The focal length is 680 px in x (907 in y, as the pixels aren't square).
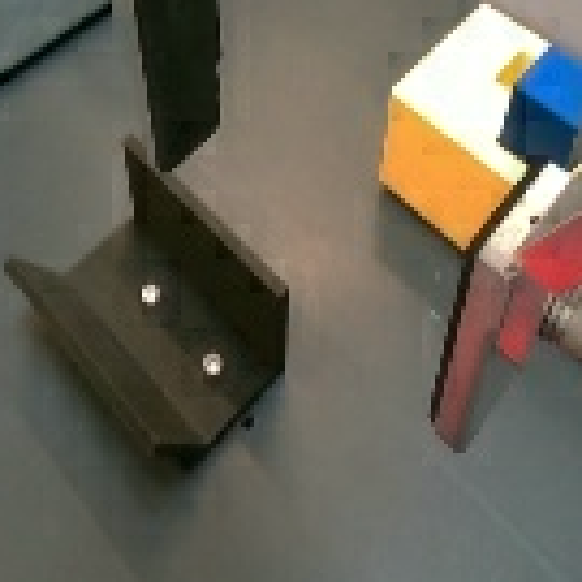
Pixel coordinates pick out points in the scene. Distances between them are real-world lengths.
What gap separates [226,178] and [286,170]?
0.127 feet

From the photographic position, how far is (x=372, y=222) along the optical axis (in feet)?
1.372

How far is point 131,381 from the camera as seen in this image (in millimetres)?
329

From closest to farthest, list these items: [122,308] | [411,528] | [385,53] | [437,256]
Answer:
[411,528] < [122,308] < [437,256] < [385,53]

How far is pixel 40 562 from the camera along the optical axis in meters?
0.304

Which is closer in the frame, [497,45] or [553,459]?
[553,459]

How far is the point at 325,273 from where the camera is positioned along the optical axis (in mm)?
397

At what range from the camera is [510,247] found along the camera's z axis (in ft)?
0.367

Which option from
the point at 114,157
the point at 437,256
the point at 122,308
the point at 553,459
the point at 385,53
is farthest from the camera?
the point at 385,53

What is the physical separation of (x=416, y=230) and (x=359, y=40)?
145mm

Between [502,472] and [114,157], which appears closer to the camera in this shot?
[502,472]

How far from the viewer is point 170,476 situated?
32.9cm

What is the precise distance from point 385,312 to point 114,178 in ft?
0.604

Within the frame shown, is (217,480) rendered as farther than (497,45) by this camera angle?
No

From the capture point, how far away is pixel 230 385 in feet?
1.139

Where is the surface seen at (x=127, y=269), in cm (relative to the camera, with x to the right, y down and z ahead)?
(-9.4, -0.9, 38.7)

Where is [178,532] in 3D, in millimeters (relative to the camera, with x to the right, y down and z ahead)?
(-54, 87, 314)

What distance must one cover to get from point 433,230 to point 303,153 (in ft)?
0.306

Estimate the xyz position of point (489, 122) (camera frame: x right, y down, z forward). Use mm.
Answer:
(108, -68, 380)

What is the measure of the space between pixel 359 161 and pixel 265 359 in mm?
138

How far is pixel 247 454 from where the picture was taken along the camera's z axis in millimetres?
336

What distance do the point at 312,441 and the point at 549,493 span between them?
0.389ft

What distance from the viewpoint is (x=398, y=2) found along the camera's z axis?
535 millimetres
